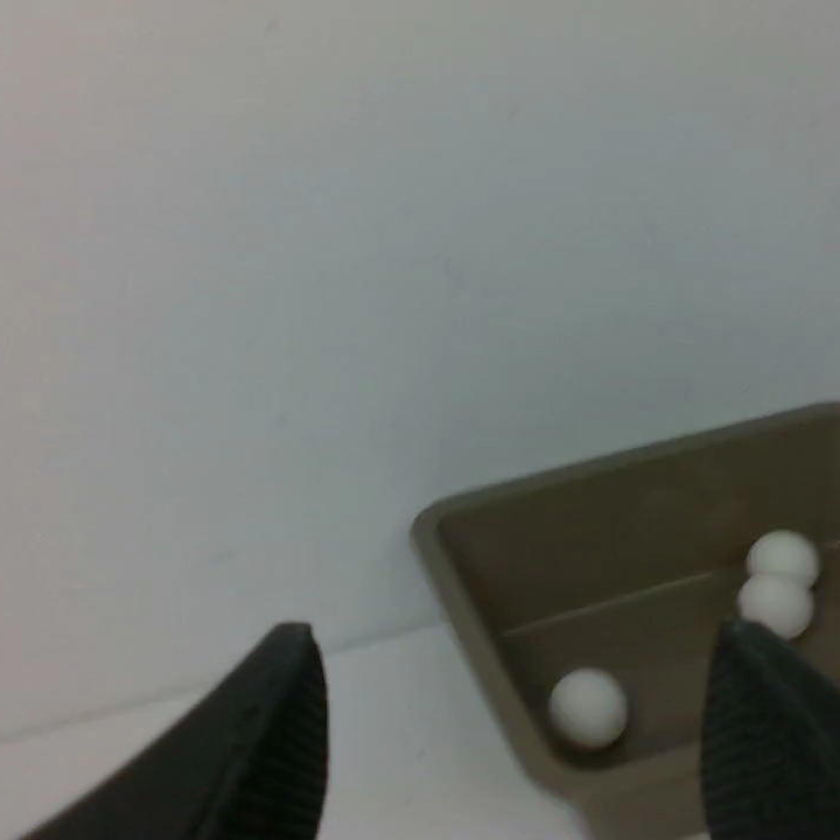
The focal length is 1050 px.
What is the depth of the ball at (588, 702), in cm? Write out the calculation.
True size: about 4.1 cm
Edges: (588, 669), (588, 749)
Size in the image = 749 - 669 = 80 px
Depth = focal length * true size / size in the image = 1050 * 4.1 / 80 = 53.8 cm
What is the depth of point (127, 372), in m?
0.505
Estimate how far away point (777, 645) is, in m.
0.109
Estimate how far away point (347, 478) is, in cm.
57.7
